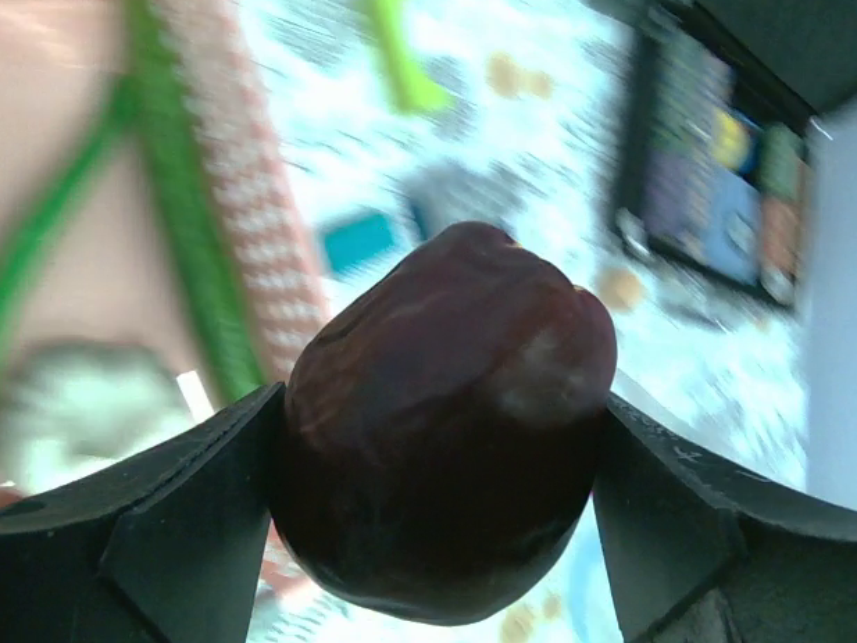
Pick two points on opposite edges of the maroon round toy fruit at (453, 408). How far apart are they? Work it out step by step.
Physical span ≈ 7.7 cm
Edges: (356, 603), (531, 253)
Span in pixels = √((531 − 356)² + (603 − 253)²) = 391 px
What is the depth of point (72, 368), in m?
0.260
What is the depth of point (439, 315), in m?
0.110
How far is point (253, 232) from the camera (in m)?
0.283
